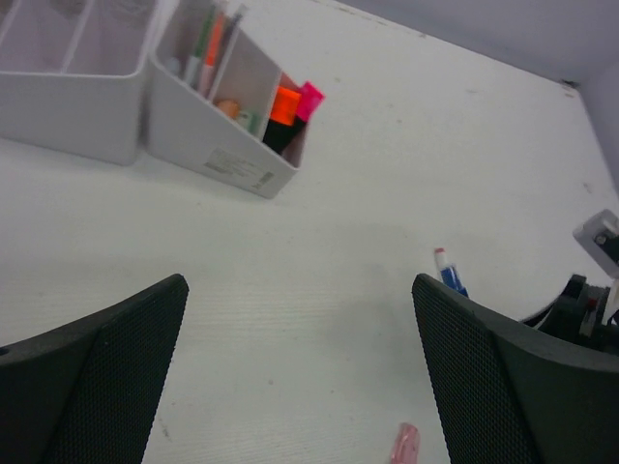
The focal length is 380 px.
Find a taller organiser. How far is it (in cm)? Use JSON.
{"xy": [194, 134], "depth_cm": 33.3}
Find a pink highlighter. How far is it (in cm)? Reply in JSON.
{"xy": [404, 435], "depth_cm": 38.5}
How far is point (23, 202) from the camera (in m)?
0.320
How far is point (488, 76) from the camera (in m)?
0.696
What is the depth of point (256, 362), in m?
0.357
